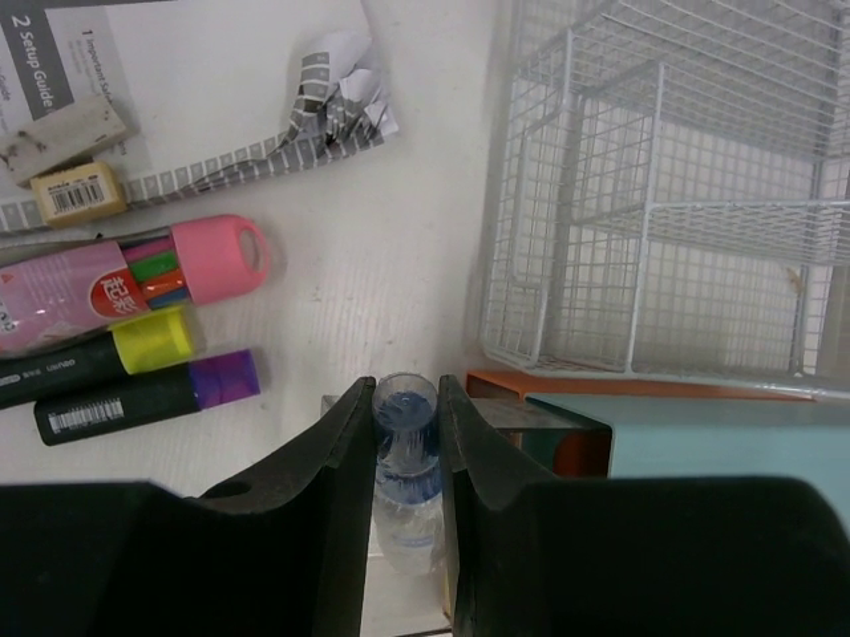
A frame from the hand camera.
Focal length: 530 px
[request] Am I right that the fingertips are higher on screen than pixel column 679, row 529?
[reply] Yes.
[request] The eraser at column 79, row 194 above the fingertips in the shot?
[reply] Yes.
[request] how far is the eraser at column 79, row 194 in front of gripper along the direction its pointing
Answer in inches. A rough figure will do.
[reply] 5 in along the approach axis.
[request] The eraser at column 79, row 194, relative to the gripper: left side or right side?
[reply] Hmm, left.
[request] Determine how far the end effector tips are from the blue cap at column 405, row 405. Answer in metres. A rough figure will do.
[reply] Looks like 0.02 m.
